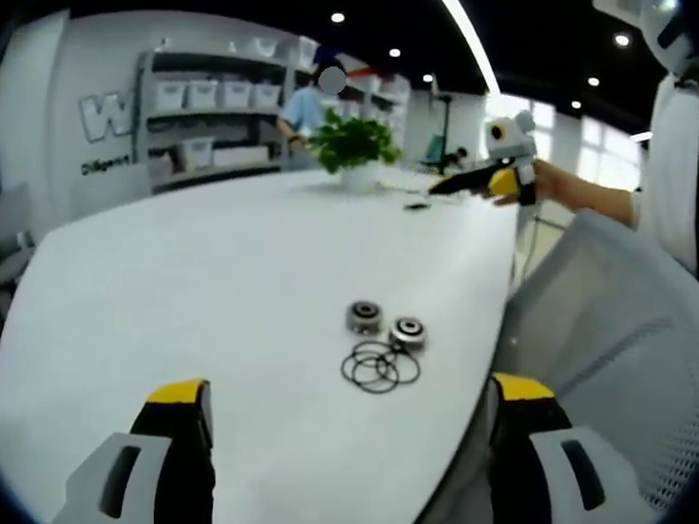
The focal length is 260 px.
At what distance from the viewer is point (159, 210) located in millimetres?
655

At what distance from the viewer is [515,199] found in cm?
35.7

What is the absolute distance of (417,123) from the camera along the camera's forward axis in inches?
188.85

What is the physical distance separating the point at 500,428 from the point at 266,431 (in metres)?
0.166

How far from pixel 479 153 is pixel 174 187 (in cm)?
518.7

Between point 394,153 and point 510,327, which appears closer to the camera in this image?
point 510,327

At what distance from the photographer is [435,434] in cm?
16.9

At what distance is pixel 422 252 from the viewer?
19.56 inches

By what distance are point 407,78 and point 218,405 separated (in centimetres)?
569.9

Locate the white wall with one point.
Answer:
(99, 83)

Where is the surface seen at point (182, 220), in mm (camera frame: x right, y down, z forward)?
(-430, -106, 573)

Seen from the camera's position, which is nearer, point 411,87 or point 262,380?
point 262,380

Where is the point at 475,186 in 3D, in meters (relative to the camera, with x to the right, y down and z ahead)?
(0.181, -0.108, 0.333)

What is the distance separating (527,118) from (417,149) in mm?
5286

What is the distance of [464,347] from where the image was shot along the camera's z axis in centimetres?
26.4

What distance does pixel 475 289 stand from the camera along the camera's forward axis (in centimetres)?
38.2

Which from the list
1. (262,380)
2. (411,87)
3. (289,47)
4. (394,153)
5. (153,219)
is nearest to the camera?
(262,380)

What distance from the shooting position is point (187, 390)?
84 mm
